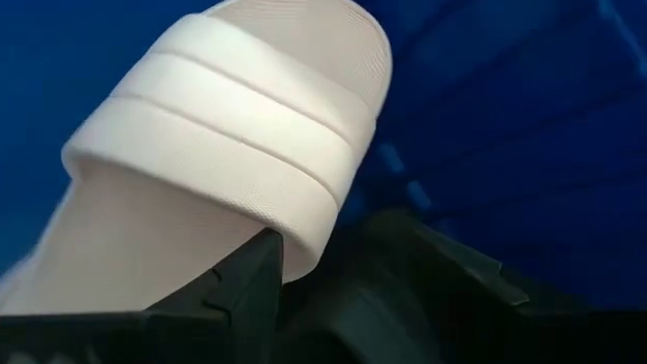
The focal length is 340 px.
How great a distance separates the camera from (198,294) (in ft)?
0.21

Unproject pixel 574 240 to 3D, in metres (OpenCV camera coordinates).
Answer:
(0.126, 0.029, 0.168)

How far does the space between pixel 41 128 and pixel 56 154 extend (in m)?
0.02

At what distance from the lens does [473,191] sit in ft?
0.64

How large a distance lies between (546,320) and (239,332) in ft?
0.17

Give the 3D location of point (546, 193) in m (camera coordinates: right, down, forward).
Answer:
(0.110, 0.006, 0.166)

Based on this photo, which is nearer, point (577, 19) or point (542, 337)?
point (542, 337)

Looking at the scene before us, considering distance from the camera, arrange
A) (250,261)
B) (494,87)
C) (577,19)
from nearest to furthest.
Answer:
(250,261), (577,19), (494,87)

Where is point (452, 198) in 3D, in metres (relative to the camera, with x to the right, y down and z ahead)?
(0.080, 0.010, 0.209)

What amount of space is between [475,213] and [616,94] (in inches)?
3.74

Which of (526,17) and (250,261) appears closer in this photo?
(250,261)

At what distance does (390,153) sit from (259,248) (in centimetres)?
15.6

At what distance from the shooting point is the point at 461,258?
0.08 meters

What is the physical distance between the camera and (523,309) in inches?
2.31

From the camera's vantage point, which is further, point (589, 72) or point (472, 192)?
point (472, 192)

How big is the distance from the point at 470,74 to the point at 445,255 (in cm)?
11.0

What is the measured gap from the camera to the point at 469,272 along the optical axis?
0.07 m

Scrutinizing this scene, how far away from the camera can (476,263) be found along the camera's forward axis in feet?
0.26

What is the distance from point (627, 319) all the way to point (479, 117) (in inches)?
5.59

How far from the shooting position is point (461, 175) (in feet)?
0.64

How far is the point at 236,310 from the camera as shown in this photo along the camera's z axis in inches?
2.38

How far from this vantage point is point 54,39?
20.4 cm

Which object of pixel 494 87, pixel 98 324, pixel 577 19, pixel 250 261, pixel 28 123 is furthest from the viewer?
pixel 28 123
